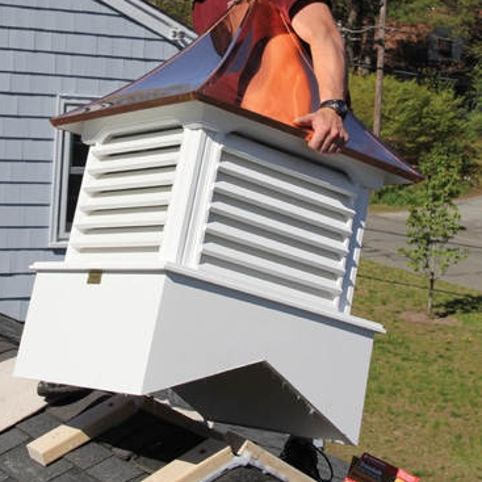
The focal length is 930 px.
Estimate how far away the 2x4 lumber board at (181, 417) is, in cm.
265.9
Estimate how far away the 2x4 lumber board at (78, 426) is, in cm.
265.0
